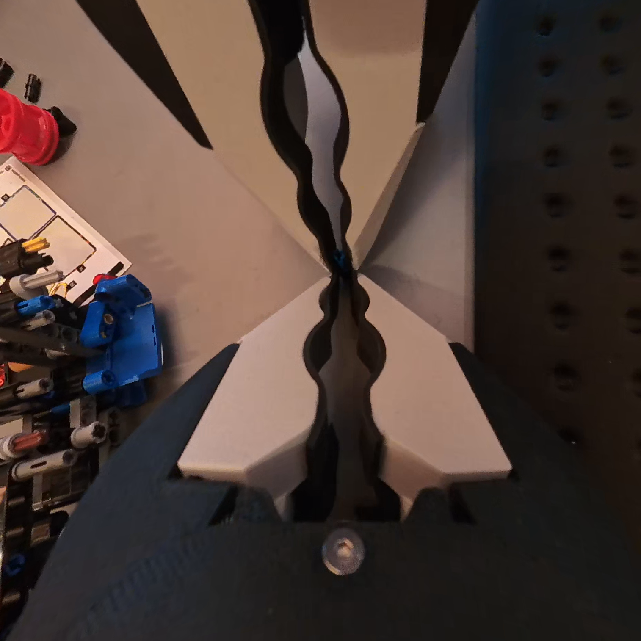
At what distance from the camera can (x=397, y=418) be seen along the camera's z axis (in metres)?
0.07

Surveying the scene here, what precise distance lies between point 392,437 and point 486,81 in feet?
0.54

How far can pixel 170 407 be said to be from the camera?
0.261 feet

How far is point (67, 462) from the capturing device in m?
0.11

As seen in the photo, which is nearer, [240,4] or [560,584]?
[560,584]

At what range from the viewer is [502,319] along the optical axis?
12.3 centimetres

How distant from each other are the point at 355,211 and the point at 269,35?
50mm

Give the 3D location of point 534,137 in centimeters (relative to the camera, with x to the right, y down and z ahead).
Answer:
(8.6, -7.4, 12.9)

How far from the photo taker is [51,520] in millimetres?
121

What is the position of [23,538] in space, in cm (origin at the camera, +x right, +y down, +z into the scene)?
(-8.5, 6.3, 10.7)

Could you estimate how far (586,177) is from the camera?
121 millimetres

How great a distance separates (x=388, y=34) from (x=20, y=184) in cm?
22.1

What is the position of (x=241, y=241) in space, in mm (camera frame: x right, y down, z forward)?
(-37, -38, 168)

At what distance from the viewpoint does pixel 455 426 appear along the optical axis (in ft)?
0.23

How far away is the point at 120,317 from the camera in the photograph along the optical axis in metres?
0.16

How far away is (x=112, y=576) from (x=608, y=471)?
0.429 ft

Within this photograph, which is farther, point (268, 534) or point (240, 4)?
point (240, 4)

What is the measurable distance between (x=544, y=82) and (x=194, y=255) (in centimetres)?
17.3

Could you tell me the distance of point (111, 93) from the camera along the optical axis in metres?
0.20

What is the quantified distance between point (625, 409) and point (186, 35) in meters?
0.16
